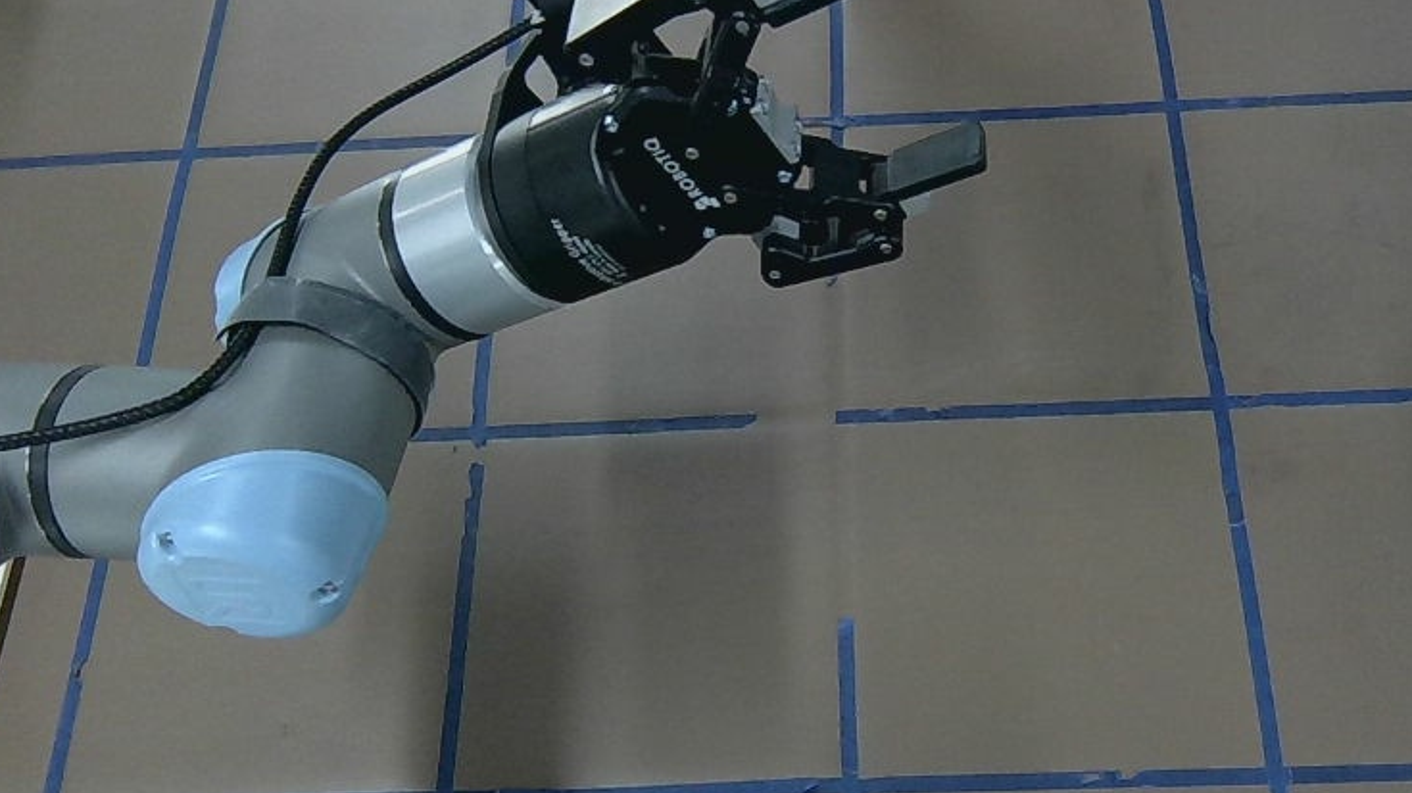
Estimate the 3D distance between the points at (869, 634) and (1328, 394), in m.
0.338
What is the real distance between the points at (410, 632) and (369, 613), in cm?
3.0
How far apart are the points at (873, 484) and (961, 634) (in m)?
0.113
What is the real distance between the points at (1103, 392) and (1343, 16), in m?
0.366
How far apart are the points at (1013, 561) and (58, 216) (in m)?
0.739
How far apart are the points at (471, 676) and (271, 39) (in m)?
0.548
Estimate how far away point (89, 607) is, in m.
0.862
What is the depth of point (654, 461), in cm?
87.5
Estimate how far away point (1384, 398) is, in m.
0.866
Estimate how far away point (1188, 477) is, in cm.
85.6
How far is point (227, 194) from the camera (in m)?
0.987
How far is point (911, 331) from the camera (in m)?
0.905
